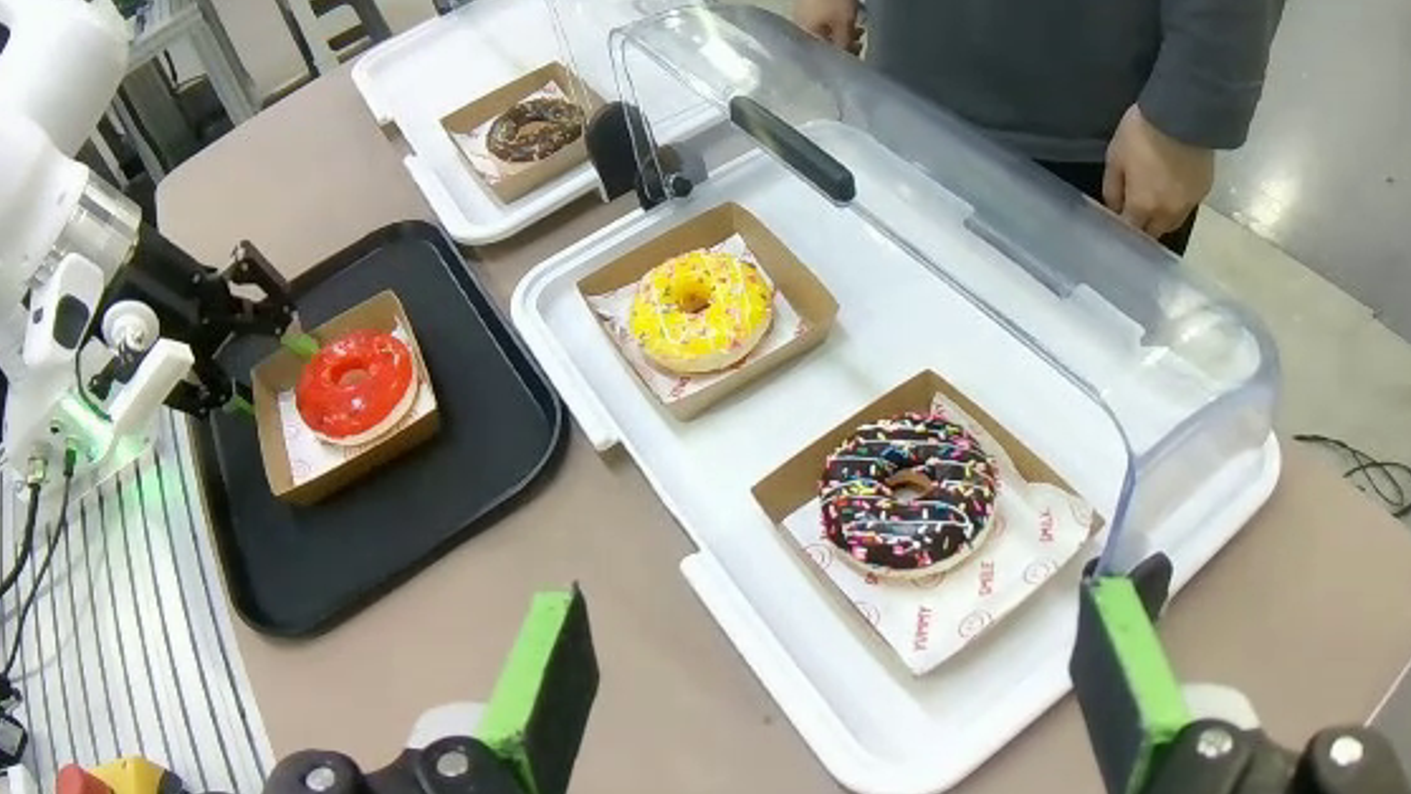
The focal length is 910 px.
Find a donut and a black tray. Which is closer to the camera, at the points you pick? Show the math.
Donut: at (906, 491), depth ≈ 46.1 cm
Black tray: at (304, 567), depth ≈ 52.8 cm
Comparison: 46.1 < 52.8
Closer: donut
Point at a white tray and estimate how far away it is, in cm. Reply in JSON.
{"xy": [893, 734], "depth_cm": 40.7}
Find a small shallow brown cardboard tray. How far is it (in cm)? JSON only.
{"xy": [383, 314], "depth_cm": 65.3}
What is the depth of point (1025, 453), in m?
0.478
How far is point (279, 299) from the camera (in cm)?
58.2
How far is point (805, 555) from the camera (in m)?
0.470
